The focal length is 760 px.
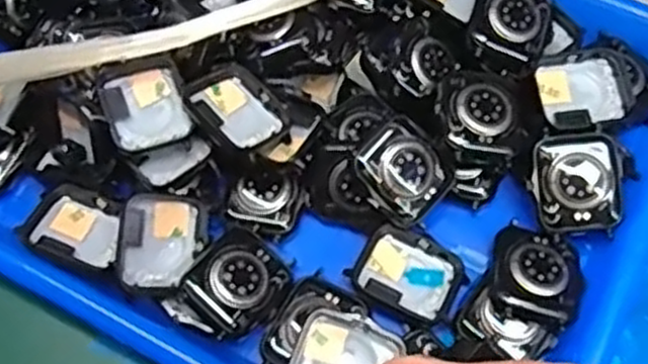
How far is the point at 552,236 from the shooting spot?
1.065 feet

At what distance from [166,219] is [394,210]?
0.324ft

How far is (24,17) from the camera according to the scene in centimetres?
38.1

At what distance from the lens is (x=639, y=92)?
346 millimetres

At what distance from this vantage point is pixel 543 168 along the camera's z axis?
1.070ft

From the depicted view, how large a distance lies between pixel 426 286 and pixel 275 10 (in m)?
0.139

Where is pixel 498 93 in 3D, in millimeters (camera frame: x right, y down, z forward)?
(77, -39, 336)

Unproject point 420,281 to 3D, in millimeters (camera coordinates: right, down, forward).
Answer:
(42, 44, 332)

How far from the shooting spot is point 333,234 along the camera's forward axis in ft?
1.162

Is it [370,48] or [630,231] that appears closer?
[630,231]

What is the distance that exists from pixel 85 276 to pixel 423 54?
0.585 feet

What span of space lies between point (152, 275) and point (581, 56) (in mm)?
215

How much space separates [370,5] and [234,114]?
86 mm

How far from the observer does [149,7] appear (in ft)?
1.202

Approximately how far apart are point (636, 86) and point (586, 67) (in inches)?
0.97

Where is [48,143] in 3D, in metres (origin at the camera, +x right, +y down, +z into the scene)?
(-0.131, -0.019, 0.362)

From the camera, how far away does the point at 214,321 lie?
317mm

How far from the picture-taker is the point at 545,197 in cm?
32.6

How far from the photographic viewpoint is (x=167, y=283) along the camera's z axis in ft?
1.080
